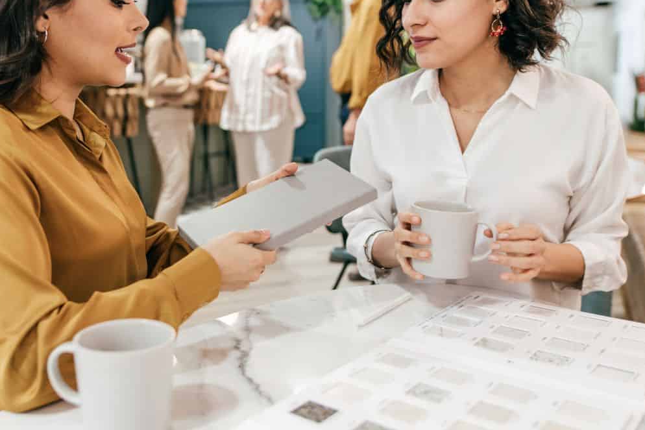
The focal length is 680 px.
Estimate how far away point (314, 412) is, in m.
0.72
